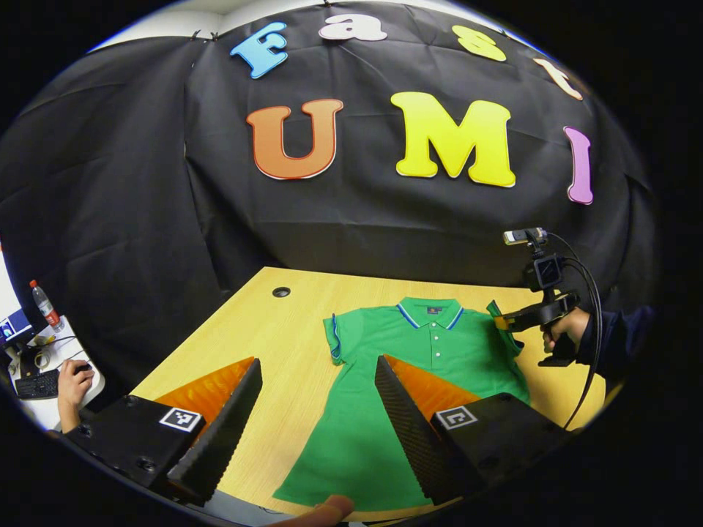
The range from the camera to the green polo shirt at (434, 351) is 416 millimeters.
In this image, the depth of the wooden table at (266, 329) is roughly 481 millimeters.
From the viewpoint of this photo, the point at (484, 377) is 335 millimeters away.
A straight line from the wooden table at (266, 329) to the green polo shirt at (434, 351) would be 366 millimeters long.
In this image, the depth of the point at (261, 252) is roughly 768 millimeters.
The point at (168, 207) has a depth from the camera of 559 millimeters.
The segment joining the point at (484, 377) and the point at (315, 427) has a length of 309 millimeters.
As the crow flies, the point at (168, 207) to the point at (322, 99) is 614 millimeters.
